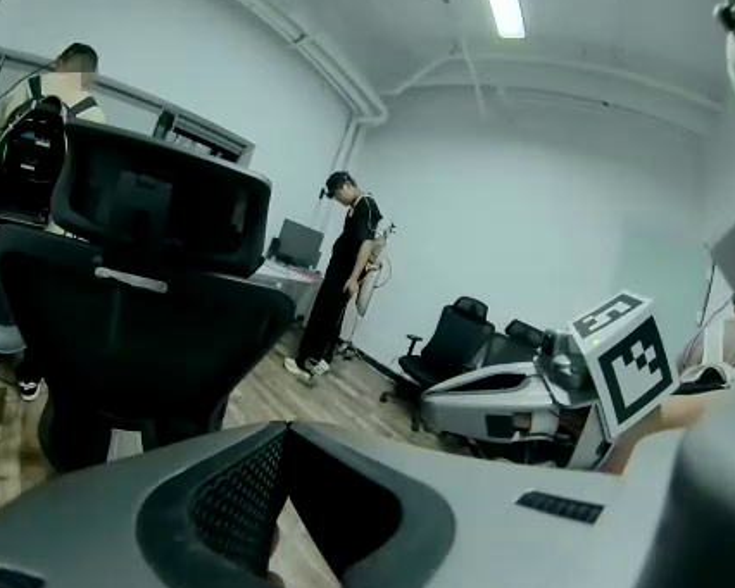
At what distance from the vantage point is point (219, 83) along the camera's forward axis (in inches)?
56.65

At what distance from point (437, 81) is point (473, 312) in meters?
2.345

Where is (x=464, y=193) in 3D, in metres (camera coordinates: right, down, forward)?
(0.969, -0.947, 2.499)

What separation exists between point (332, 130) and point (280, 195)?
961 millimetres

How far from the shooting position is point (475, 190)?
2.456 meters

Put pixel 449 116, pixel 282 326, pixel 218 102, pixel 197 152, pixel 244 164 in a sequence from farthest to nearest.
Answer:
pixel 449 116, pixel 244 164, pixel 218 102, pixel 282 326, pixel 197 152

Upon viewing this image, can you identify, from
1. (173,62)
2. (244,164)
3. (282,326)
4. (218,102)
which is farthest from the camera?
(244,164)

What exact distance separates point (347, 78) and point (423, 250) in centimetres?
181.4

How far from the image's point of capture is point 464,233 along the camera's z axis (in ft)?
8.250

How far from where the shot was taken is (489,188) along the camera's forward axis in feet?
7.894

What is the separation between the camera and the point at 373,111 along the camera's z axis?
2525 mm

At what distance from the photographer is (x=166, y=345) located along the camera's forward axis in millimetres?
317

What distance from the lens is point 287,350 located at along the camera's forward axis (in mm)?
2318

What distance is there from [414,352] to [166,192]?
2641mm

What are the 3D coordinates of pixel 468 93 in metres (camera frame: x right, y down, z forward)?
(1.172, -2.046, 2.408)

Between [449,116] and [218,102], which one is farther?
[449,116]

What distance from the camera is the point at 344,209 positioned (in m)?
2.941

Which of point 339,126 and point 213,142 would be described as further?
point 339,126

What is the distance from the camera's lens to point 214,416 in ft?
1.605

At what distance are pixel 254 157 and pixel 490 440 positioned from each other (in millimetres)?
2414

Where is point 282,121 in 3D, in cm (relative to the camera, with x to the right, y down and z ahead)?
(-68.5, -157.6, 201.7)

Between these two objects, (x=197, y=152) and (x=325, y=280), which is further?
(x=325, y=280)

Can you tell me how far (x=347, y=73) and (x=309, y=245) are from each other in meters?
1.706
